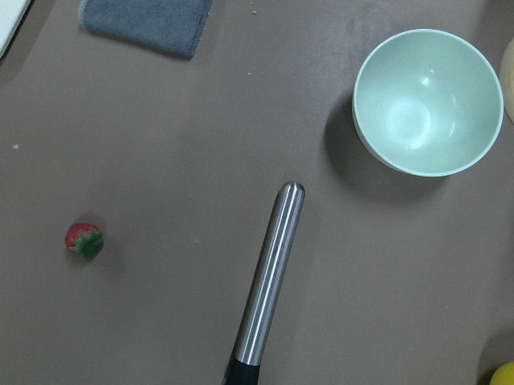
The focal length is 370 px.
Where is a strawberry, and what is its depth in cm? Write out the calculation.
Pixel: (84, 241)
Opposite edges: (78, 254), (90, 224)
Size in pixels = sqrt((90 - 78)^2 + (254 - 224)^2) = 32 px
True size: about 2.9 cm
Distance = focal length * true size / size in pixels = 370 * 2.9 / 32 = 33.5 cm
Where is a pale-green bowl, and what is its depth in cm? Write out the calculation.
Pixel: (427, 103)
Opposite edges: (428, 30), (428, 176)
Size in pixels = 176 - 30 = 146 px
True size: about 13.3 cm
Distance = focal length * true size / size in pixels = 370 * 13.3 / 146 = 33.7 cm
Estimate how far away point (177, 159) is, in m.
0.37
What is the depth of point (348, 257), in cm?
36.7
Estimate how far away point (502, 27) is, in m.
0.40
